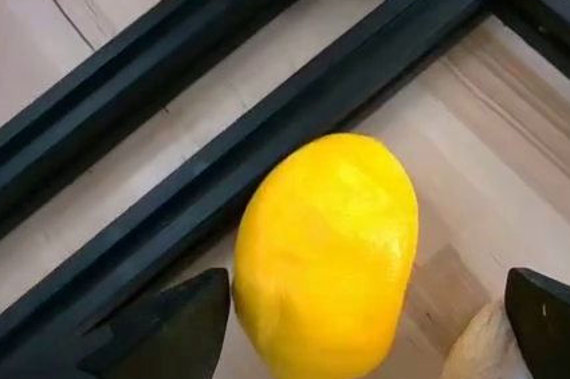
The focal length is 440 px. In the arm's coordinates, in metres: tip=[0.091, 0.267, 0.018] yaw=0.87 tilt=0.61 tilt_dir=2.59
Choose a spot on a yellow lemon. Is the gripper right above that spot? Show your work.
Yellow lemon: at (326, 240)
Where the gripper would land: (374, 291)
Gap right in the image ≈ -0.010 m
Gap up in the image ≈ 0.011 m
Image right, in the arm's axes = (cos(yaw), sin(yaw)) = (cos(0.87), sin(0.87)) = (0.645, 0.764)
Image up, in the arm's axes = (-sin(yaw), cos(yaw)) = (-0.764, 0.645)
Move = gap right × image right + gap up × image up = -0.010 × (0.645, 0.764) + 0.011 × (-0.764, 0.645) = (-0.015, -0.001) m
Target = tip + move = (0.091, 0.267) + (-0.015, -0.001) = (0.076, 0.266) m
Length of the move = √((-0.015)² + (-0.001)²) = 0.015 m
Lined up (within 0.02 m)? 0.015 < 0.02, so yes
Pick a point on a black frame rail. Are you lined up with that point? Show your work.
Black frame rail: at (34, 156)
Where the gripper would land: (374, 291)
Gap right in the image ≈ -0.108 m
Gap up in the image ≈ 0.045 m
Image right, in the arm's axes = (cos(yaw), sin(yaw)) = (cos(0.87), sin(0.87)) = (0.645, 0.764)
Image up, in the arm's axes = (-sin(yaw), cos(yaw)) = (-0.764, 0.645)
Move = gap right × image right + gap up × image up = -0.108 × (0.645, 0.764) + 0.045 × (-0.764, 0.645) = (-0.104, -0.053) m
Target = tip + move = (0.091, 0.267) + (-0.104, -0.053) = (-0.013, 0.214) m
Length of the move = √((-0.104)² + (-0.053)²) = 0.117 m
Lined up (within 0.02 m)? 0.117 ≥ 0.02, so no
